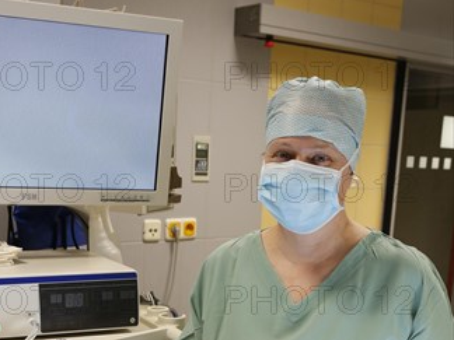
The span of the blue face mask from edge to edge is 0.5 ft.
